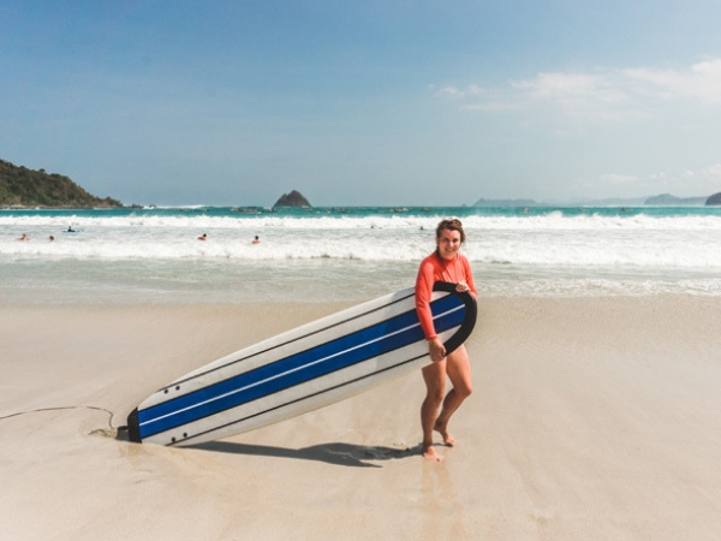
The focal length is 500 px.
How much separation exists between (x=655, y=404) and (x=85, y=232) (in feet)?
89.3

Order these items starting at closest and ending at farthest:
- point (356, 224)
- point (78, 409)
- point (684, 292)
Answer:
point (78, 409), point (684, 292), point (356, 224)

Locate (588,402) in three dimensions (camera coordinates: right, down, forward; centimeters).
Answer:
(178, 103, 388)

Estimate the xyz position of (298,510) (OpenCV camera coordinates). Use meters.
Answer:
(-0.30, 1.16, 2.43)

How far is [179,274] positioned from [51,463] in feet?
29.4

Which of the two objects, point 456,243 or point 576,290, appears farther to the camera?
point 576,290

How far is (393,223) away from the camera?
105 feet

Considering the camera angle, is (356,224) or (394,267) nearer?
(394,267)

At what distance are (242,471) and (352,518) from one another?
0.81 meters

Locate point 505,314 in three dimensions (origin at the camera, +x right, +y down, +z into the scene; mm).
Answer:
(1974, 598, 6798)

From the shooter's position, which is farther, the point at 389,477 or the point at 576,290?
the point at 576,290

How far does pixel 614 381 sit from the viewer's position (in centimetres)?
431

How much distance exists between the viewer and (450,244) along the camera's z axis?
2.94 meters

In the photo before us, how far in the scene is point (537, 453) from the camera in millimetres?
3079

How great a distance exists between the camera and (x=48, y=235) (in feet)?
79.8

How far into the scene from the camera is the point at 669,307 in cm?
718

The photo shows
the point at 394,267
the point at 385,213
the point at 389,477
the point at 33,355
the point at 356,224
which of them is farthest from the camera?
the point at 385,213

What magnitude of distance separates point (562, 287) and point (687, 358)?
161 inches

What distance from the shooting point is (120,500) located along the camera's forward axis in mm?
2453

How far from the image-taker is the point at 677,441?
3189 millimetres

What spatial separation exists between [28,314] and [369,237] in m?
15.6

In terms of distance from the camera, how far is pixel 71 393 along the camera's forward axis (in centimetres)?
412

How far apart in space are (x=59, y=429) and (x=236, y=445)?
3.94 feet
